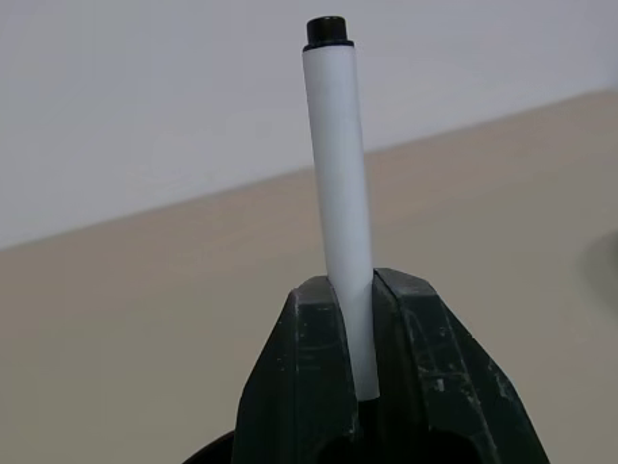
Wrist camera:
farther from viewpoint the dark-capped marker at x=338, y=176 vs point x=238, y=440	the dark-capped marker at x=338, y=176
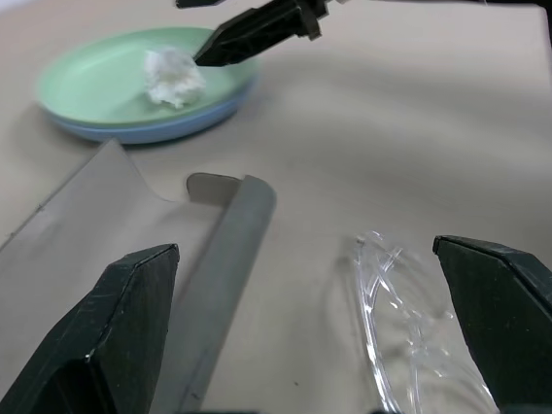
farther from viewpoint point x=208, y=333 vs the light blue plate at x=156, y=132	the light blue plate at x=156, y=132
